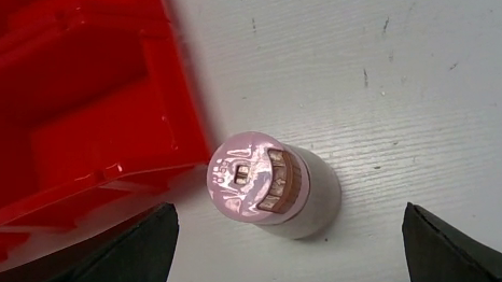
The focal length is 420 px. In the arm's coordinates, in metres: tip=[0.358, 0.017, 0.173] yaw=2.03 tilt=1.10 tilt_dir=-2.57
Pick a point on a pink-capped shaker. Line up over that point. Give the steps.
Pink-capped shaker: pixel (269, 184)
Where the gripper would land: (349, 233)
Gap right in the picture ~ -0.025 m
Gap up in the picture ~ 0.019 m
Picture right, in the arm's axes = (cos(yaw), sin(yaw)) = (cos(2.03), sin(2.03)) = (-0.443, 0.896)
Picture up, in the arm's axes = (-sin(yaw), cos(yaw)) = (-0.896, -0.443)
Move = gap right * picture right + gap up * picture up = -0.025 * (-0.443, 0.896) + 0.019 * (-0.896, -0.443) = (-0.006, -0.031) m
Goal = tip + move = (0.358, 0.017) + (-0.006, -0.031) = (0.352, -0.014) m
Length of the move = sqrt((-0.006)**2 + (-0.031)**2) = 0.032 m
Lined up to begin with (within 0.02 m)? 0.032 >= 0.02, so no
